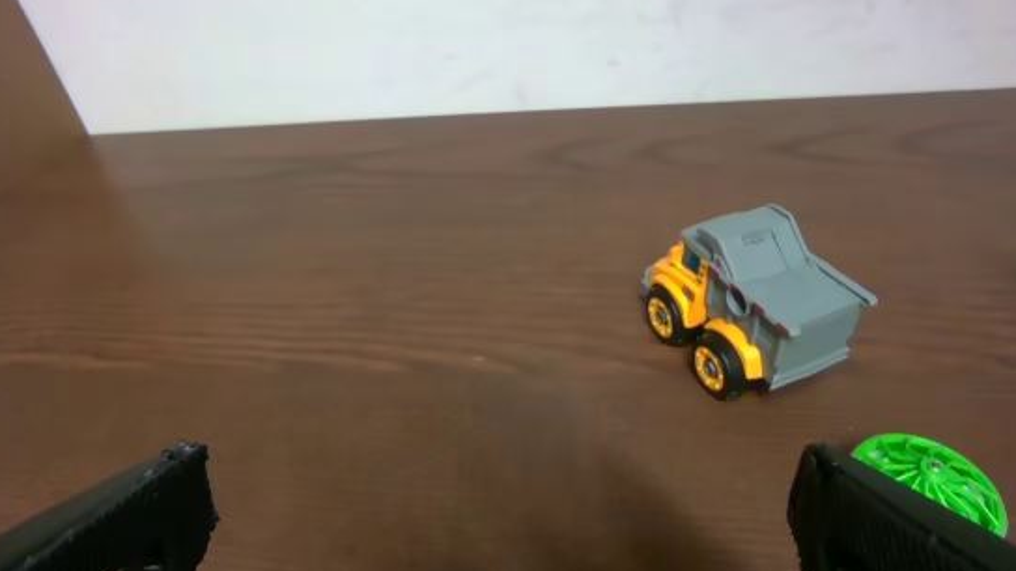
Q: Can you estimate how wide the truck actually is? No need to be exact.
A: Just about 9 cm.
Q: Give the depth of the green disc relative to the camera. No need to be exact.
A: Looks like 23 cm.
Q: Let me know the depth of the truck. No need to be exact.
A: Close to 27 cm.
